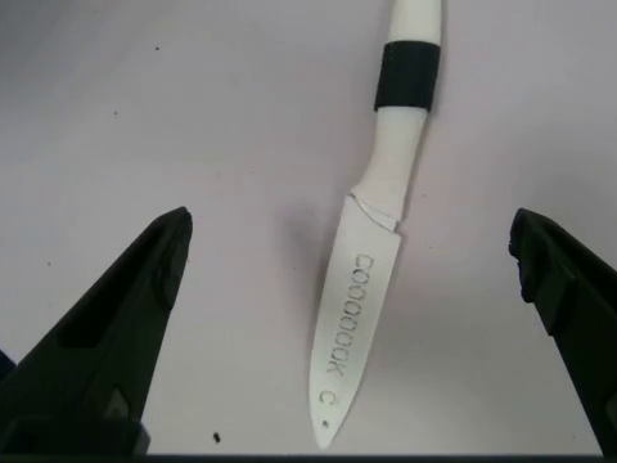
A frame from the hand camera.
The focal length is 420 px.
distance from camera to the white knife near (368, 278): 17.9 cm
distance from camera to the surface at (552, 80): 15.9 cm
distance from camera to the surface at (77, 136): 18.7 cm
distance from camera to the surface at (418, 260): 17.8 cm
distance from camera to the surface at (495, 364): 18.0 cm
